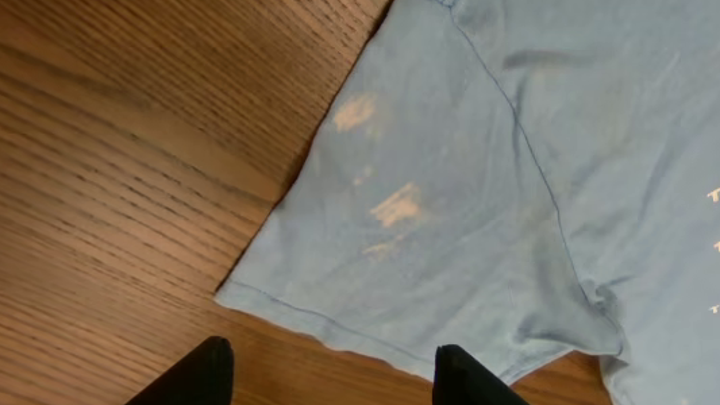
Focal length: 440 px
Calculate the distance from the spot at pixel (662,223) to the spot at pixel (419,347).
[a] 62.1 cm
[b] 15.4 cm
[c] 31.0 cm
[d] 124.6 cm
b
What is the distance between the camera and the spot at pixel (15,147)?
[a] 29.6 cm
[b] 17.2 cm
b
Please tell me the depth of the spot at pixel (84,251) as seen from the camera.
[a] 30.2 cm
[b] 19.8 cm
[c] 12.9 cm
[d] 46.1 cm
b
Can you tell how far the spot at pixel (513,178) is from the camera?
[a] 22.3 cm
[b] 2.4 cm
[c] 10.6 cm
[d] 5.0 cm
a
Between the spot at pixel (84,251) and the spot at pixel (403,132), what's the distance?
[a] 5.6 cm
[b] 9.4 cm
[c] 26.6 cm
[d] 15.8 cm
d
Is it the spot at pixel (662,223) or the spot at pixel (154,308) that's closer to the camera?
[a] the spot at pixel (154,308)
[b] the spot at pixel (662,223)
a
What's the depth to the spot at pixel (403,132)?
[a] 65.2 cm
[b] 36.2 cm
[c] 20.1 cm
[d] 11.2 cm
c
Quick one: depth of the spot at pixel (419,347)?
[a] 14.4 cm
[b] 26.4 cm
b
